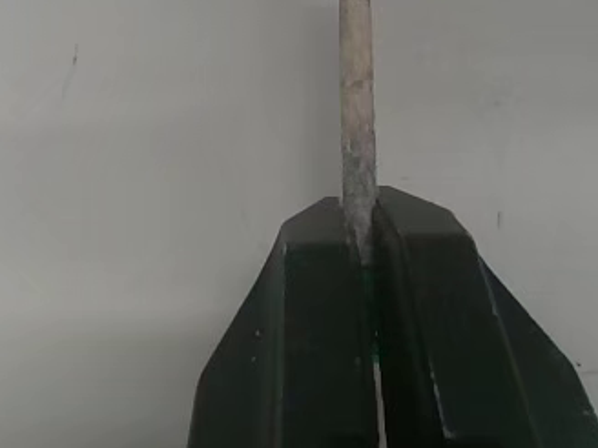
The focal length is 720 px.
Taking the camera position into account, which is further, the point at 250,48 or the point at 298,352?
the point at 250,48

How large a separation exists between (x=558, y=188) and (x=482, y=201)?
0.040 ft

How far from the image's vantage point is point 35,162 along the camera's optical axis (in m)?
0.116

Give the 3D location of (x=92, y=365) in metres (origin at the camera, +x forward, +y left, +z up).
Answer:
(0.104, 0.029, -0.020)

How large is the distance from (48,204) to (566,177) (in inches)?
3.20

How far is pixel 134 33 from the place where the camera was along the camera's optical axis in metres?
0.122

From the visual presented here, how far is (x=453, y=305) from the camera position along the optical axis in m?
0.069

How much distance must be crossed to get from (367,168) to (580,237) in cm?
3.7

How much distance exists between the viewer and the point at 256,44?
4.71 inches

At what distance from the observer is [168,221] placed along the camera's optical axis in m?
0.111

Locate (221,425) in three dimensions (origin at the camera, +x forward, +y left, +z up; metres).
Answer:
(0.064, 0.007, -0.017)

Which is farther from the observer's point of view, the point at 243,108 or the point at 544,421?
the point at 243,108

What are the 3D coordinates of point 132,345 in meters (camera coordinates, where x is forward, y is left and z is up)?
(0.105, 0.024, -0.017)

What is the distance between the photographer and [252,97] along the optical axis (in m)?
0.117

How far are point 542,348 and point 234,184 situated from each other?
0.190 feet

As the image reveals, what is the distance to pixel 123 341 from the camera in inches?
4.14

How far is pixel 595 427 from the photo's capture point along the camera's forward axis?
0.208 ft

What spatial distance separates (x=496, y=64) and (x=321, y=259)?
6.0cm

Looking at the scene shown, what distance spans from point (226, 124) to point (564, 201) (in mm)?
54

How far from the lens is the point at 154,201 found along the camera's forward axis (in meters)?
0.113
